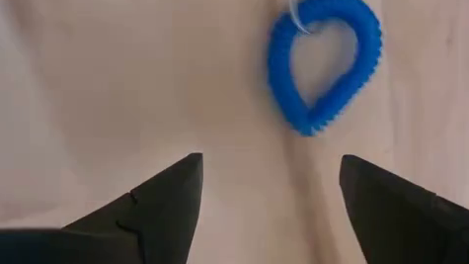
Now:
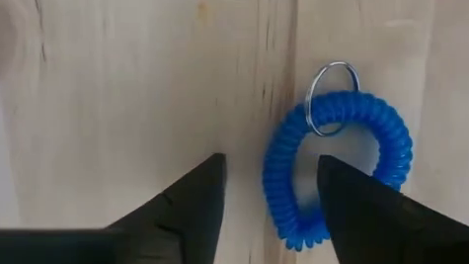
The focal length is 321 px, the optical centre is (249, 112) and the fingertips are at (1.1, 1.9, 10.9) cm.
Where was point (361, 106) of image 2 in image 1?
[335, 3]
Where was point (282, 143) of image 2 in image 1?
[278, 47]
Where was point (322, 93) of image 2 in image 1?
out of view
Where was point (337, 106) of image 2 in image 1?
[316, 6]
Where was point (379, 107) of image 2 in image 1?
[349, 1]
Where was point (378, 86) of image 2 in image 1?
out of view
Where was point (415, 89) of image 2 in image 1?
out of view
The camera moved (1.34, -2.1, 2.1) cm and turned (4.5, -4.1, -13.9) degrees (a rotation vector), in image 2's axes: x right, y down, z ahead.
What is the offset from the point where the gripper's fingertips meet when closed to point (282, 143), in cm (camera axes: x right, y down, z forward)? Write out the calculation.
Match in image 1: (278, 47)
Lens distortion: small
Corrected for the turn = (278, 47) rotated by (-4.5, 4.1, 13.9) degrees = (312, 84)
Shift in y = 84 - 143 = -59 px
Pixels from centre = 84 - 112 = -28 px
Depth = (focal length * move down - pixels from centre * move ahead) / shift = (321 * (-2.1) - (-28) * 2.1) / (-59) = (-674.1 - (-58.8)) / (-59) = -615.3 / (-59) = 10.4 cm
Right of the camera = (x - centre x) * depth / focal length = (282 - 249) * 10.4 / 321 = 1.1 cm
Down from the camera = (y - centre y) * depth / focal length = (143 - 112) * 10.4 / 321 = 1.0 cm
From the fingertips = (right, down, depth) - fingertips = (1.1, 1.0, 10.4) - (1.1, 1.9, 10.9) = (0.0, -0.9, -0.5) cm
Between the fingers? yes
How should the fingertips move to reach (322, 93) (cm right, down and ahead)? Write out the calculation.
Match in image 1: out of view, so can't triangulate
Depth ~ 10.0 cm
Right of the camera = (x - centre x) * depth / focal length = (322 - 249) * 10.0 / 321 = 2.3 cm
Down from the camera = (y - centre y) * depth / focal length = (93 - 112) * 10.0 / 321 = -0.6 cm
From the fingertips = (right, down, depth) - fingertips = (2.3, -0.6, 10.0) - (1.1, 1.9, 10.9) = (1.2, -2.5, -0.9) cm
Between the fingers? no
